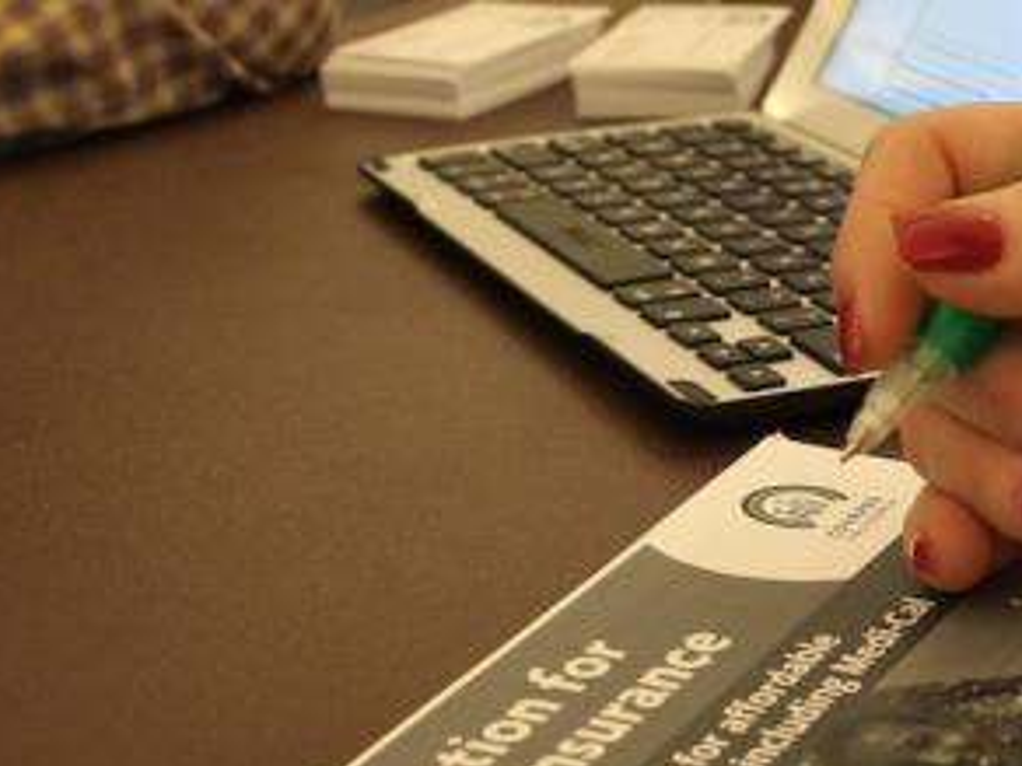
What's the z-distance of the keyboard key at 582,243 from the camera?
102.8 cm.
